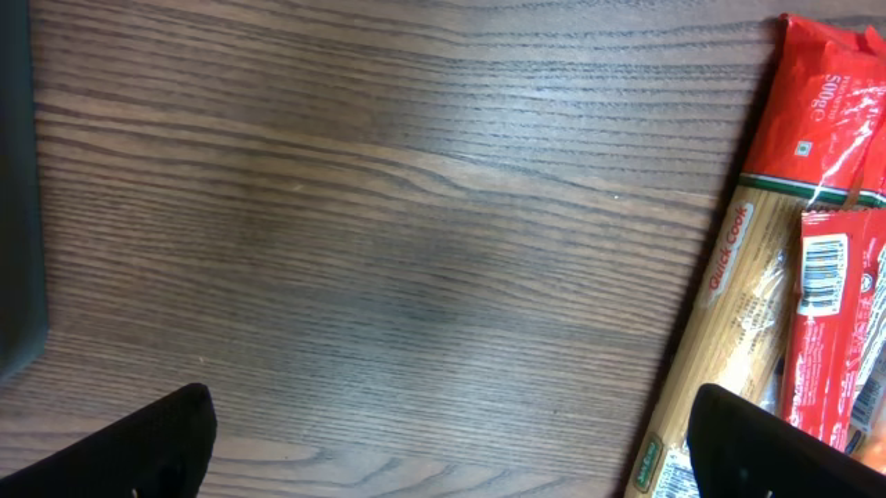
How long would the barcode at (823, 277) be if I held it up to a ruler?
About 3 centimeters.
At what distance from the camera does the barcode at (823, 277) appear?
About 17 centimeters.
